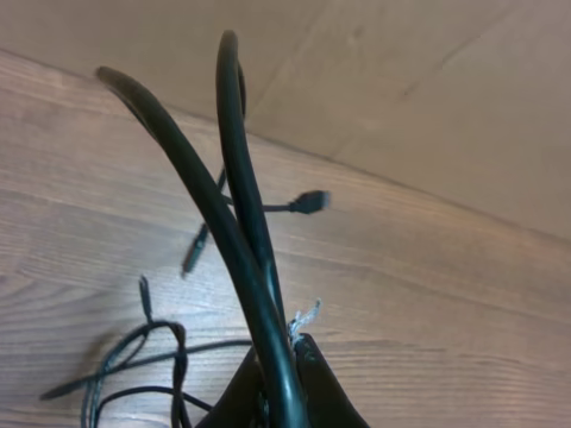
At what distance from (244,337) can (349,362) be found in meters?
0.155

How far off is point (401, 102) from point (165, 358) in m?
0.409

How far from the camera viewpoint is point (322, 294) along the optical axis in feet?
1.782

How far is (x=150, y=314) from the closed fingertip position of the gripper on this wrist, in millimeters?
395

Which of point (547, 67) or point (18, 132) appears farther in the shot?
point (18, 132)

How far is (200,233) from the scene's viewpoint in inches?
19.62

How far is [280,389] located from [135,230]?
1.442 feet

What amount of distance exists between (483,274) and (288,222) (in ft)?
1.253

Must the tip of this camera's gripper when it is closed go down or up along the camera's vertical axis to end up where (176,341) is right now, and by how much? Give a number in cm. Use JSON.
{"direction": "down", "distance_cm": 11.5}

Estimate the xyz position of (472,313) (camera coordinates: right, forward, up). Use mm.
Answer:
(317, 645, -168)

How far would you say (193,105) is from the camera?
1.710 ft

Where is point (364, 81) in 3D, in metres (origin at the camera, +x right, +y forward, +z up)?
(0.090, 0.438, 0.151)

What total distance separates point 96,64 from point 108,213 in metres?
0.180

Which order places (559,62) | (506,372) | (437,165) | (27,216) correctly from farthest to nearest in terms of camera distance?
(506,372)
(437,165)
(27,216)
(559,62)

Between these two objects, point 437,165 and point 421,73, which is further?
point 437,165

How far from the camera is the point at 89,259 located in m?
0.440

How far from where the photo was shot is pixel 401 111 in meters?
0.480

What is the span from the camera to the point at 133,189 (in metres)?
0.481

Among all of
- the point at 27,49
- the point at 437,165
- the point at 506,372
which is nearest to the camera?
the point at 27,49

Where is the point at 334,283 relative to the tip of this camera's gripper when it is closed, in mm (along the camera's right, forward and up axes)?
(71, 461, -66)

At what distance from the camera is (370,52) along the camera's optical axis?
399mm

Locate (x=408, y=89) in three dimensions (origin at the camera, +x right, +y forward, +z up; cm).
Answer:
(14.2, 44.2, 14.3)

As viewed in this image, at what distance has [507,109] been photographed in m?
0.453

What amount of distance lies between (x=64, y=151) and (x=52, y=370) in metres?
0.245

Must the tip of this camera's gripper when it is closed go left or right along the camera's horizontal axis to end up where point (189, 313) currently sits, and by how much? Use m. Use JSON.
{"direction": "left", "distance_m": 0.116}

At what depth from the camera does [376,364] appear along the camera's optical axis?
0.546 meters

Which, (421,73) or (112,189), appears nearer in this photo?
(421,73)
